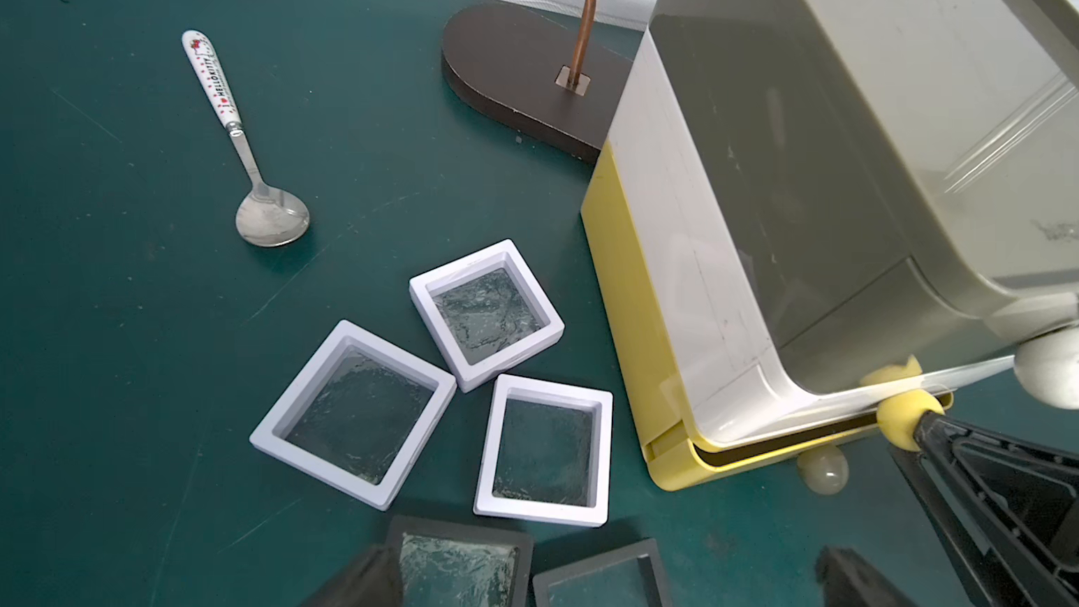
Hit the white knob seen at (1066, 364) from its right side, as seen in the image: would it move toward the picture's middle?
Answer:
Yes.
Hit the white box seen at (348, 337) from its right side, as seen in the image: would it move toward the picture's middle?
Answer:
No.
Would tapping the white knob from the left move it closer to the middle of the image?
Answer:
No.
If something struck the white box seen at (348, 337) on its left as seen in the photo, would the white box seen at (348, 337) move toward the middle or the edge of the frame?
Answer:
The middle.
